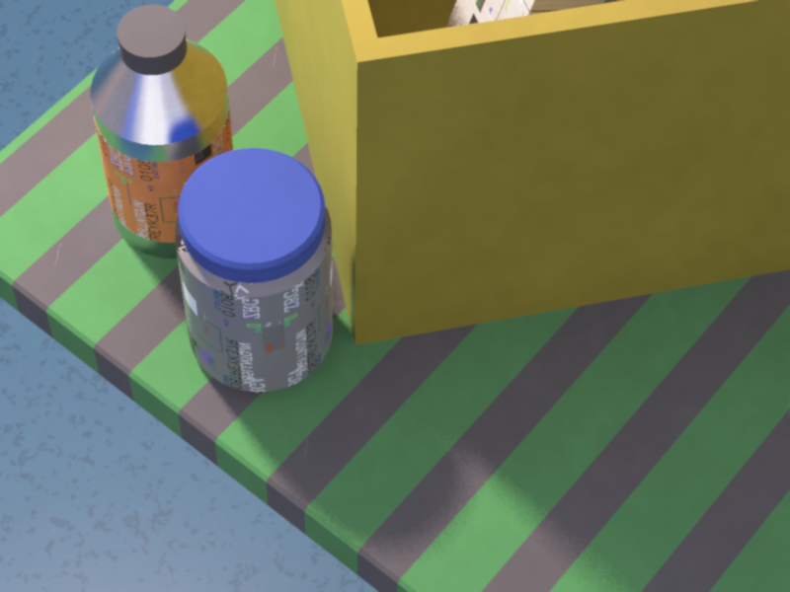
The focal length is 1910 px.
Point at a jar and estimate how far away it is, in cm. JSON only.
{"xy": [256, 268], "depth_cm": 81.7}
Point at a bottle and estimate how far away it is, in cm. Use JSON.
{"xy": [156, 122], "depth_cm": 86.3}
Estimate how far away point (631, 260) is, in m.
0.914
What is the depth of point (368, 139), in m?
0.784
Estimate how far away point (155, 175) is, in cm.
88.8
